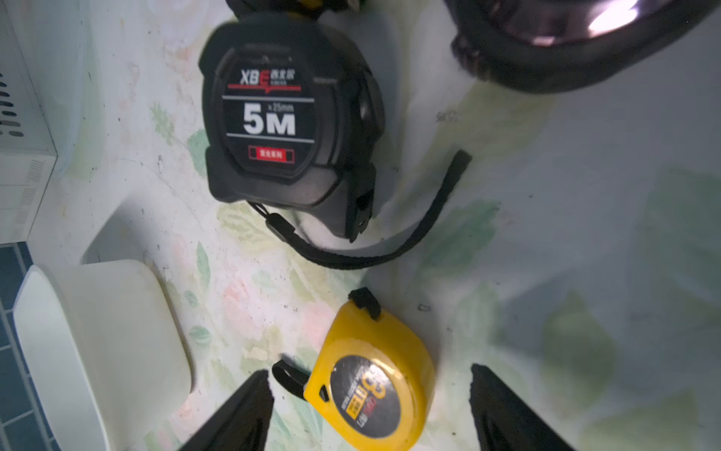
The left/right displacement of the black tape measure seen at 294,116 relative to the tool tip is 0.025m to the left.
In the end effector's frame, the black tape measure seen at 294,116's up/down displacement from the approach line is 0.083m up.
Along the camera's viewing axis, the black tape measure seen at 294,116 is 0.086m out.
